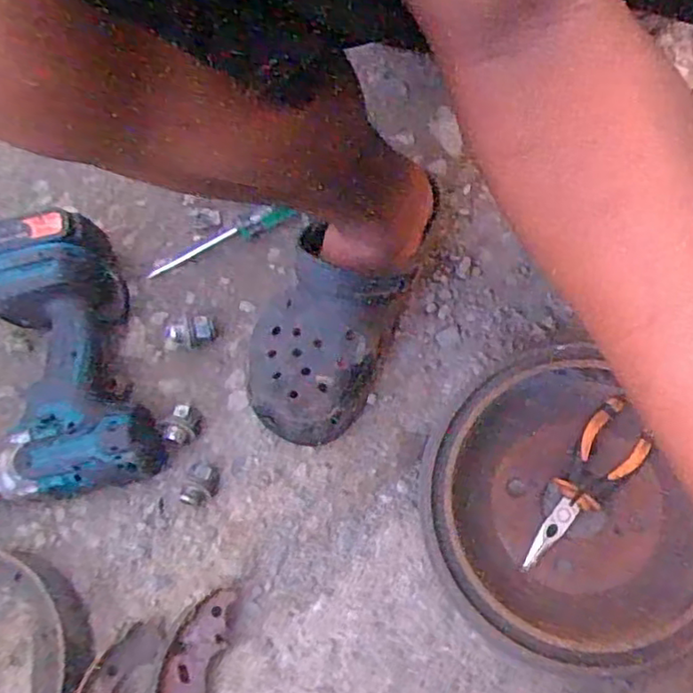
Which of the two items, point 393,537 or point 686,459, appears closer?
point 686,459

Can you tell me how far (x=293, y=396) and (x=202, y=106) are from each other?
0.731ft

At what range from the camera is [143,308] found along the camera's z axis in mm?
609

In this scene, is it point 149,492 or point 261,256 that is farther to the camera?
point 261,256

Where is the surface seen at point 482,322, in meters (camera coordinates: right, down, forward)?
(0.125, -0.020, 0.574)

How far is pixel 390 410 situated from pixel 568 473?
16.0 centimetres

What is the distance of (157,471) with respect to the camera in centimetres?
55.3

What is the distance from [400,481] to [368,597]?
0.315ft

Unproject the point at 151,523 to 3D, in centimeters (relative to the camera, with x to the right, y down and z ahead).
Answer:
(-16.1, 15.0, 54.7)

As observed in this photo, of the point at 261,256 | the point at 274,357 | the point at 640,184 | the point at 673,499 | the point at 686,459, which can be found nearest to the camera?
the point at 686,459

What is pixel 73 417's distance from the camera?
21.08 inches

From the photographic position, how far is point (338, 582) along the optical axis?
1.647 ft

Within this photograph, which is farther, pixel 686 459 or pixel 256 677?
pixel 256 677

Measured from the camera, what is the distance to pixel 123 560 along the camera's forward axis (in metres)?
0.534

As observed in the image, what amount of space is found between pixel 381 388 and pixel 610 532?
0.735 feet

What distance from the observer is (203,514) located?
539 millimetres

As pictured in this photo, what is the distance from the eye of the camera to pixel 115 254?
24.68 inches

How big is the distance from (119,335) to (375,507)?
27.1 centimetres

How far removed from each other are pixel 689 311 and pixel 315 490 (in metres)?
0.376

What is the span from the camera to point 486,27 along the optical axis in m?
0.243

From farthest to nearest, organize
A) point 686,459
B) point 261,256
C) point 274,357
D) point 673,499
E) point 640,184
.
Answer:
point 261,256
point 274,357
point 673,499
point 640,184
point 686,459

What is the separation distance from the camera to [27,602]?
521mm

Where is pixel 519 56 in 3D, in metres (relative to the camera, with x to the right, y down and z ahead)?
(0.066, -0.109, 0.246)
